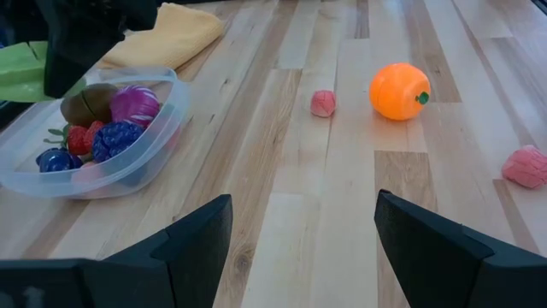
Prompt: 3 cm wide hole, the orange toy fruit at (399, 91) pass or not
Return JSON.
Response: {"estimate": false}

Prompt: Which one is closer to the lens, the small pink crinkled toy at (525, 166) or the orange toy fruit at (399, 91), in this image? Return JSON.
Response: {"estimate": "small pink crinkled toy"}

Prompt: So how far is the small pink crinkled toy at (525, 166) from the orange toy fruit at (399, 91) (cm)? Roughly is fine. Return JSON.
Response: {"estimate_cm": 11}

